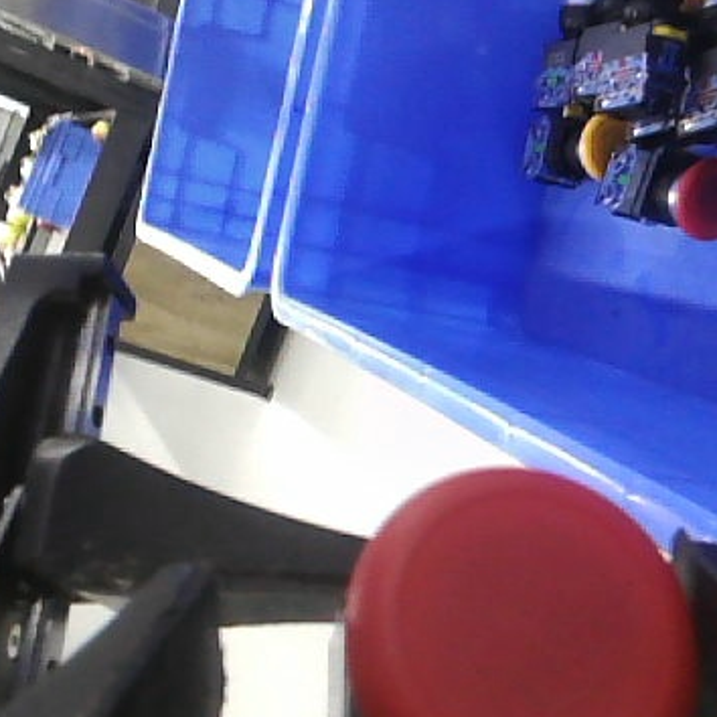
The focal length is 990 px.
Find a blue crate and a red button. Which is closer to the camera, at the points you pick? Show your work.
Blue crate: at (651, 363), depth: about 50.9 cm
Red button: at (523, 657), depth: about 10.1 cm
Compare the depths: 10.1 < 50.9
Closer to the camera: red button
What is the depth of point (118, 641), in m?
0.093
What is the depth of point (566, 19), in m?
0.571
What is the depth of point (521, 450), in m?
0.316
